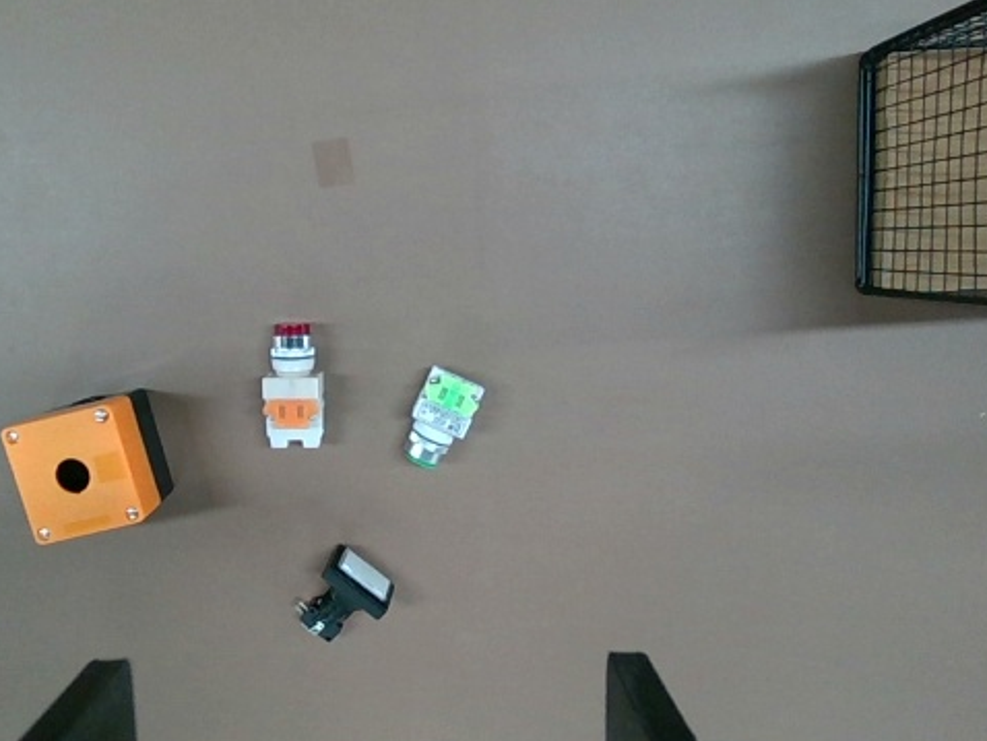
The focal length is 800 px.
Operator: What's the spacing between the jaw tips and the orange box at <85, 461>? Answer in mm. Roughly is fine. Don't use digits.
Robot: three hundred eighty-three millimetres
